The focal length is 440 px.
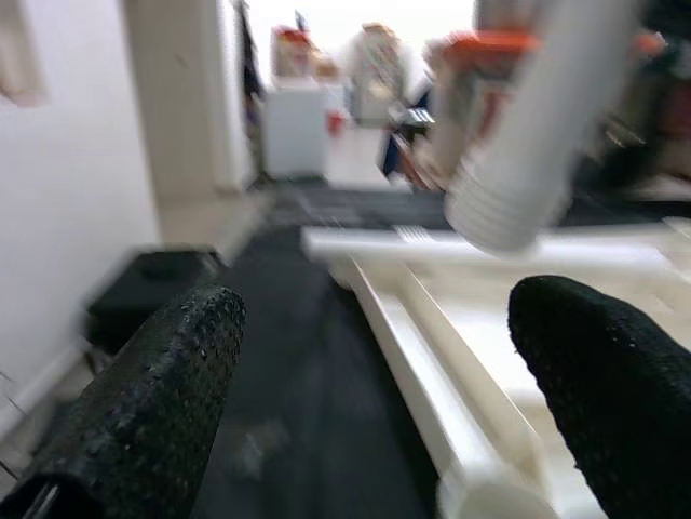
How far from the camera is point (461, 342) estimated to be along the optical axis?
1.101ft

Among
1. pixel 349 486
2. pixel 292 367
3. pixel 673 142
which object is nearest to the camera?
pixel 349 486

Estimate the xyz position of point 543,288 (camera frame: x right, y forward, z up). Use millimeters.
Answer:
(41, 92, -6)

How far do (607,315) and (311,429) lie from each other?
0.247 m

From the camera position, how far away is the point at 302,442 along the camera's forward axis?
0.916ft

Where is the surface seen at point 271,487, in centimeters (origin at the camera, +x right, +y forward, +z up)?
(-4.4, 24.9, -13.0)

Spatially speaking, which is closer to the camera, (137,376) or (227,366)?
(137,376)

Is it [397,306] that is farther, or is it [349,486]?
[397,306]

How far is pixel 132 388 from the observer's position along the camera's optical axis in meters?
0.061

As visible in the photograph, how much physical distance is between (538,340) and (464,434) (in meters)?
0.201

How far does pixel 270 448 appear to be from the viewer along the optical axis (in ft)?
0.902

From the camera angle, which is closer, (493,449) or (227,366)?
(227,366)

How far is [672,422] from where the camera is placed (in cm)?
6.0

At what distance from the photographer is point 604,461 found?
70 millimetres

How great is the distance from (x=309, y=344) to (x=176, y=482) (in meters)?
0.317

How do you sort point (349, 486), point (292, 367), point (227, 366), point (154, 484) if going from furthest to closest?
point (292, 367)
point (349, 486)
point (227, 366)
point (154, 484)

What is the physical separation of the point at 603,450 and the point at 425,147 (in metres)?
1.154

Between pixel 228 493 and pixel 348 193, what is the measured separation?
2.077 ft

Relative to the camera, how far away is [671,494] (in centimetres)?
5.9

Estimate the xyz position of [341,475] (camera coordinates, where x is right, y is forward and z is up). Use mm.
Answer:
(-4, 258, -127)

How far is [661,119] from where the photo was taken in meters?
0.885

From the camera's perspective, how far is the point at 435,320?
0.378 m

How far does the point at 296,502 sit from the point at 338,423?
0.063m
